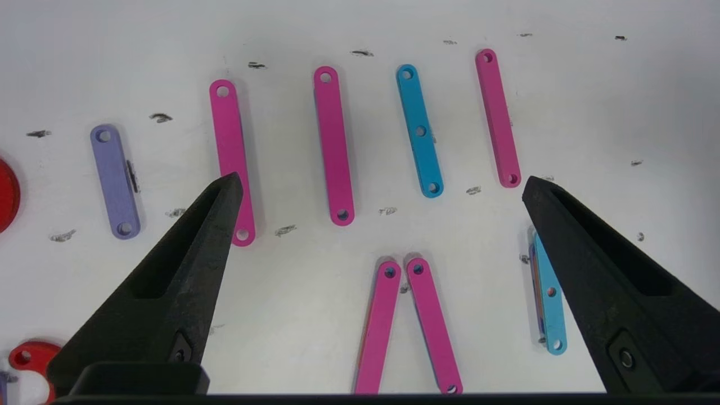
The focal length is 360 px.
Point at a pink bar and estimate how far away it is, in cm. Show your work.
Pixel: (328, 104)
Opposite edges: (324, 66), (343, 225)
Size in the image = sqrt((343 - 324)**2 + (225 - 66)**2) = 160 px
Actual size ~ 13.2 cm
Distance = focal length * actual size / size in the image = 360 * 13.2 / 160 = 29.7 cm
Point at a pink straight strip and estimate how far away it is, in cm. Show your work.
Pixel: (486, 59)
Opposite edges: (484, 50), (512, 187)
Size in the image = sqrt((512 - 484)**2 + (187 - 50)**2) = 140 px
Actual size ~ 13.0 cm
Distance = focal length * actual size / size in the image = 360 * 13.0 / 140 = 33.4 cm
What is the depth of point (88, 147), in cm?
27.5
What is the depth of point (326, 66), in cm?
31.0
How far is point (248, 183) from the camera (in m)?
0.29
